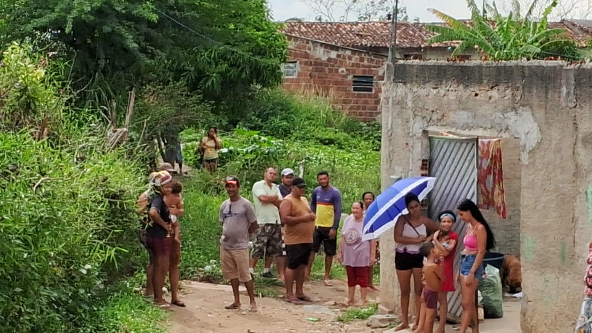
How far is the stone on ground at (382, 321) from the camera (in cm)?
1137.5
